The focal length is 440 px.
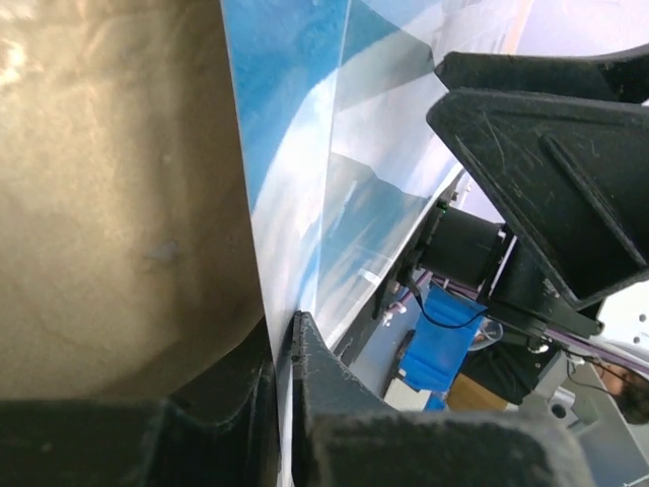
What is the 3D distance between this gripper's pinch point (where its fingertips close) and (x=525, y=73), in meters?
0.161

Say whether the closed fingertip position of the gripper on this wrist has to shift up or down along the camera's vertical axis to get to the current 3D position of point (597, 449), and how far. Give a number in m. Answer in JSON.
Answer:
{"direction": "down", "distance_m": 0.303}

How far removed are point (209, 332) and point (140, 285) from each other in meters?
0.039

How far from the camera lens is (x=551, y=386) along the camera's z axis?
79.3cm

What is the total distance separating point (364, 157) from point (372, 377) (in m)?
0.445

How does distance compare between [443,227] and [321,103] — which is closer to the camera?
[321,103]

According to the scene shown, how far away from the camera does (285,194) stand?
0.388 feet

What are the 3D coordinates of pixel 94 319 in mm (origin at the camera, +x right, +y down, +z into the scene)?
(-44, 14, 81)

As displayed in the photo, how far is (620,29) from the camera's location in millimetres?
501

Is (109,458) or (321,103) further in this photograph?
(321,103)

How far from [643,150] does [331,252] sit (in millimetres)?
110

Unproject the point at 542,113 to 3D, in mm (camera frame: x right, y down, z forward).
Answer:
(66, -40, 134)

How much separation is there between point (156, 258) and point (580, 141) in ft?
0.415

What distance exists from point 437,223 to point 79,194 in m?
0.346

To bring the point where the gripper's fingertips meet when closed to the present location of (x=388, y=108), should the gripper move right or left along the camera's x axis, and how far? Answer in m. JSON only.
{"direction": "right", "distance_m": 0.038}

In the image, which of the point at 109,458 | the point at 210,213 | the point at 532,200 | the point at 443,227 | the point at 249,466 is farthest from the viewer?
the point at 443,227

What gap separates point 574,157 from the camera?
137 mm

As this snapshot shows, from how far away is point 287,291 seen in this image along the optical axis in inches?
5.33

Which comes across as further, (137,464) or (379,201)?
(379,201)

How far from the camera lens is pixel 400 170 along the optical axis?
238 millimetres

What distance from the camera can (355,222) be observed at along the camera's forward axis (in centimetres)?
20.1

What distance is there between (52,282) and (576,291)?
0.489ft

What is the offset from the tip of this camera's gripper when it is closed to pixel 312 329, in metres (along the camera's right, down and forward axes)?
(0.008, -0.001, -0.025)

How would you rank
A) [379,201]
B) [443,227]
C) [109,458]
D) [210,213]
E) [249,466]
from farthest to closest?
[443,227] → [379,201] → [210,213] → [249,466] → [109,458]

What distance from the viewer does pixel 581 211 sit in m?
0.142

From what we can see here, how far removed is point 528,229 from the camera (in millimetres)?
147

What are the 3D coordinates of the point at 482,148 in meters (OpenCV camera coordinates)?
(0.051, -0.031, 0.143)
